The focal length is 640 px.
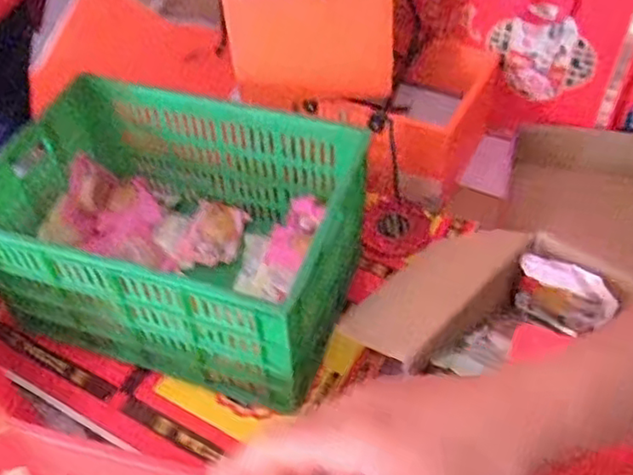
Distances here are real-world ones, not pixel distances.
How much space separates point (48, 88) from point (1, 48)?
0.611 metres

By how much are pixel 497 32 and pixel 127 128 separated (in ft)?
2.119

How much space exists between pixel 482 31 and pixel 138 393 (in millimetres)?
836

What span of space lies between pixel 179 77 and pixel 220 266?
0.739 meters

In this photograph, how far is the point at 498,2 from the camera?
110.3cm

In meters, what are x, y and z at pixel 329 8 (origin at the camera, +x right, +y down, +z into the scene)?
(0.019, -0.341, 0.957)

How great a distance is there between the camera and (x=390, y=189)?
3.757 feet

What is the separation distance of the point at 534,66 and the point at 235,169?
556 mm

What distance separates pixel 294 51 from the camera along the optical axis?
1.022 m

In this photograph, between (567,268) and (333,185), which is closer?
(567,268)

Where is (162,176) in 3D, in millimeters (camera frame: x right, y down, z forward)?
(-271, -107, 1122)

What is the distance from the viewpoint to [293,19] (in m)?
0.972

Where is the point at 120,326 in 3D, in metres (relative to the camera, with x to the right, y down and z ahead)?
(-0.270, 0.122, 0.879)

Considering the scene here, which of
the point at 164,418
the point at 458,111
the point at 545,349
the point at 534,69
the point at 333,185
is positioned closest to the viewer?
the point at 545,349

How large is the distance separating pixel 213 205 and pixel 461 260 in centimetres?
43.6

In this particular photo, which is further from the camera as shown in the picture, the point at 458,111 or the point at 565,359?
the point at 458,111

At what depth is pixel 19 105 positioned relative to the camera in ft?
3.668

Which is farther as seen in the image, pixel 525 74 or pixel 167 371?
pixel 525 74

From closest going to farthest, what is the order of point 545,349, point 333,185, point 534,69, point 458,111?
point 545,349 < point 333,185 < point 534,69 < point 458,111

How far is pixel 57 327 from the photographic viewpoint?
37.50 inches

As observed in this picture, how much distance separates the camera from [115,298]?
826mm

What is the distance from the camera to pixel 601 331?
2.698 ft

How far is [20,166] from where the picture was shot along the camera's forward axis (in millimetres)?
933
